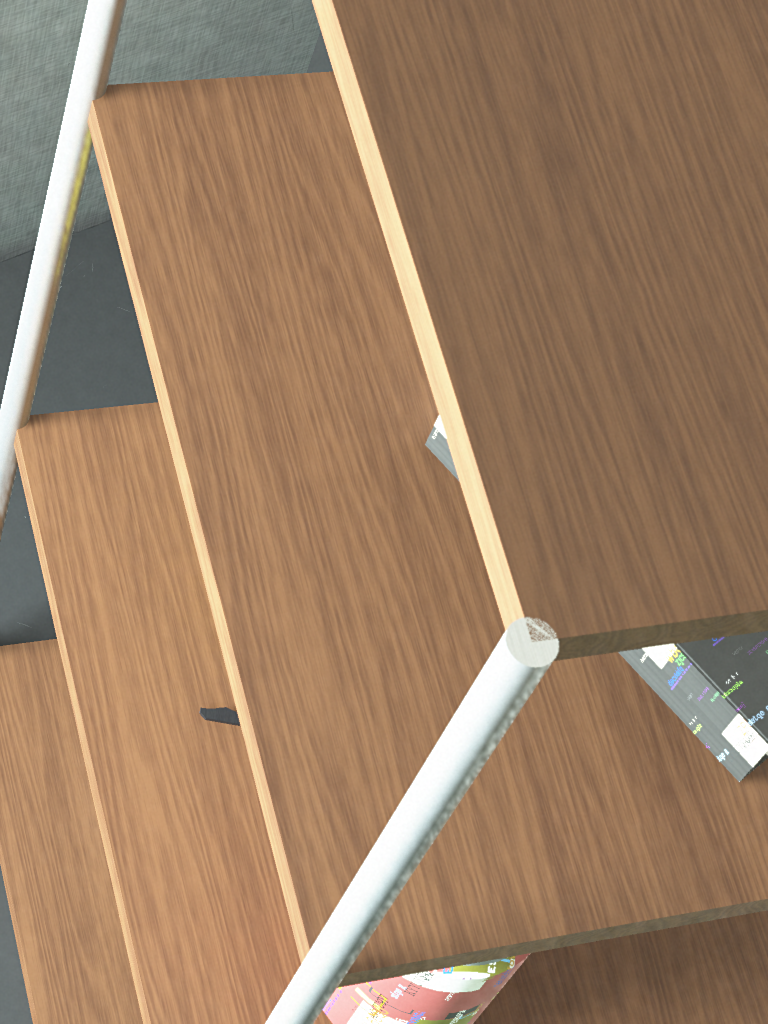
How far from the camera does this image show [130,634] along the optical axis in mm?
1192

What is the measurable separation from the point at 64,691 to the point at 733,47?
77.0 centimetres

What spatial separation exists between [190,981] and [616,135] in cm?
50.8

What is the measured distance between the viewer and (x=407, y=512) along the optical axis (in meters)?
0.96

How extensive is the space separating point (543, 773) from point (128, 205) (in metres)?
0.27

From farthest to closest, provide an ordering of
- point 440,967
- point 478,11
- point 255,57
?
point 255,57 → point 440,967 → point 478,11

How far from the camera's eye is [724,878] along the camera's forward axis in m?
0.92

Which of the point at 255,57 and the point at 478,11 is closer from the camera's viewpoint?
the point at 478,11

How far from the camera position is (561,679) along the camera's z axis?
94.2 centimetres

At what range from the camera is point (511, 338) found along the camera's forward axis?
697 millimetres

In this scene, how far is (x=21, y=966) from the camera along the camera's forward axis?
1377 mm

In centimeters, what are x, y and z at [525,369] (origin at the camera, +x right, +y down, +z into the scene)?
(3.8, -3.8, 69.4)

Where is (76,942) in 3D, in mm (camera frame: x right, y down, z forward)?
(-162, 227, 1377)

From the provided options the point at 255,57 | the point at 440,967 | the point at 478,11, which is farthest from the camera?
the point at 255,57

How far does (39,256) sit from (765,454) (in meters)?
0.49

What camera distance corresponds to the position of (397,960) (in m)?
0.87

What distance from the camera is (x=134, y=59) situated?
150.5 cm

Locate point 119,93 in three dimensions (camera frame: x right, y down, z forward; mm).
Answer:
(-104, -164, 1025)

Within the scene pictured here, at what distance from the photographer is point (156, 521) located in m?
1.22

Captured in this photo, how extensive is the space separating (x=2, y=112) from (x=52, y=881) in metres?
0.43

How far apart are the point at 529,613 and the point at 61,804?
2.615 feet

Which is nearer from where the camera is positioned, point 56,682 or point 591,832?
point 591,832

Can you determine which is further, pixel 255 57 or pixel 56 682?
pixel 255 57
